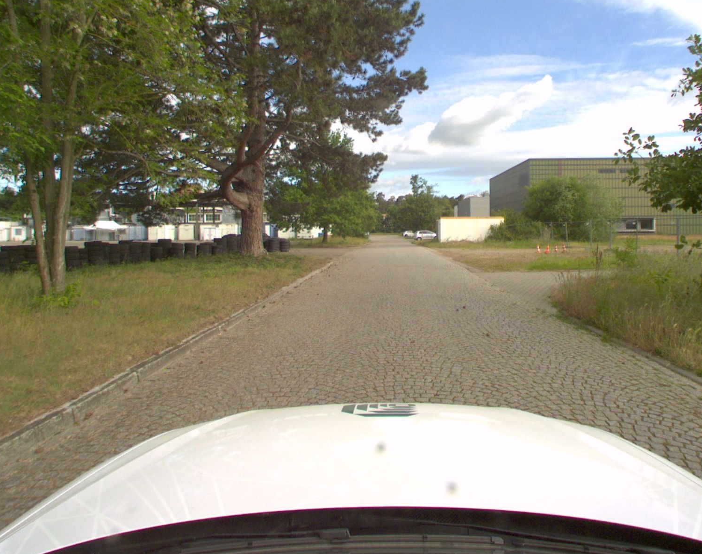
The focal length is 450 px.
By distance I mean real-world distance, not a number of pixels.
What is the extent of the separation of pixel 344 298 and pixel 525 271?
8947 mm

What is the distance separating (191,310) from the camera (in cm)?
805

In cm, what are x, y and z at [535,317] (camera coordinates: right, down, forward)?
(335, 72, 818)

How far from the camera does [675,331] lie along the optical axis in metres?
5.89

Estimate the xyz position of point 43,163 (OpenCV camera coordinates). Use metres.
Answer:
(-5.46, -2.02, 8.18)

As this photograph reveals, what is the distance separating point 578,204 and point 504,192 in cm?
2888

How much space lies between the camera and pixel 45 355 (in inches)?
205

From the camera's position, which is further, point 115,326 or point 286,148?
point 286,148

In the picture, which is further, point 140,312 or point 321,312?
point 321,312

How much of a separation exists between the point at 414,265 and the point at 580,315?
12.3m

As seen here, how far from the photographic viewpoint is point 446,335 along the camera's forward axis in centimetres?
676

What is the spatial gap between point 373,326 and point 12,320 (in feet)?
17.5

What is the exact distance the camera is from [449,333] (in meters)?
6.88

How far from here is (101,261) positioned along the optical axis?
16.2 metres

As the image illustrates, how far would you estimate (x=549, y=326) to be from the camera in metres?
7.46

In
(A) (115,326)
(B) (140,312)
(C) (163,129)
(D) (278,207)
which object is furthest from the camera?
(D) (278,207)

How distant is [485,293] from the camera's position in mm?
11067

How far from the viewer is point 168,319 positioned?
7238mm

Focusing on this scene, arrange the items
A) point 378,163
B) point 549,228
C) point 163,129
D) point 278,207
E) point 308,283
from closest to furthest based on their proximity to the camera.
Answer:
point 163,129 → point 308,283 → point 378,163 → point 278,207 → point 549,228

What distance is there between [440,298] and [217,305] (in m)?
4.85

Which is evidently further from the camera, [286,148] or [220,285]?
[286,148]

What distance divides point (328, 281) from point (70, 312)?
791cm

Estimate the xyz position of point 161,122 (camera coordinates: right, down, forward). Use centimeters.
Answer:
(-337, -272, 800)
